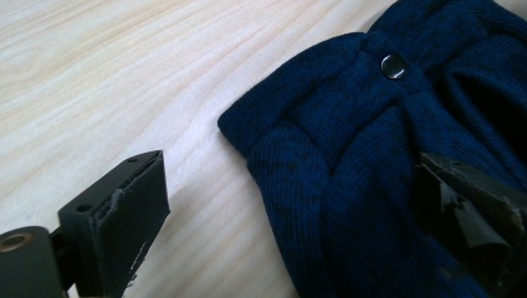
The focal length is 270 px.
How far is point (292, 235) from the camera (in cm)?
9.5
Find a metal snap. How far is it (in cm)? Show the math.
Pixel: (393, 65)
Opposite edges: (380, 67), (407, 67)
Size in pixels = 407 − 380 = 27 px
Actual size ≈ 1.3 cm
Distance = focal length × actual size / size in pixels = 270 × 1.3 / 27 = 13.0 cm
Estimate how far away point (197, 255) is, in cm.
10.6
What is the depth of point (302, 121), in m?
0.106
